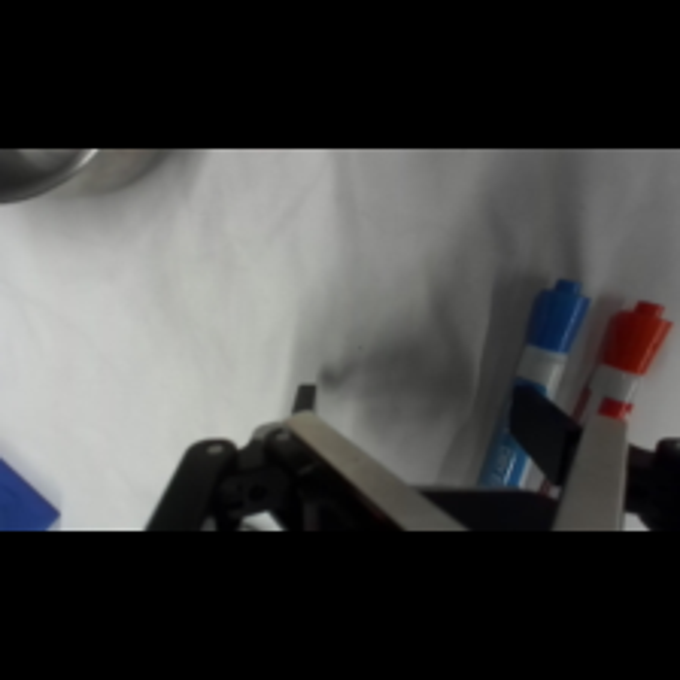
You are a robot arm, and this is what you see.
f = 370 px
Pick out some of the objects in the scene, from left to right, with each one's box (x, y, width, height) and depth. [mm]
1. metal bowl: [0, 149, 161, 54], 164 mm
2. blue marker: [480, 279, 109, 210], 152 mm
3. red marker: [574, 304, 100, 121], 149 mm

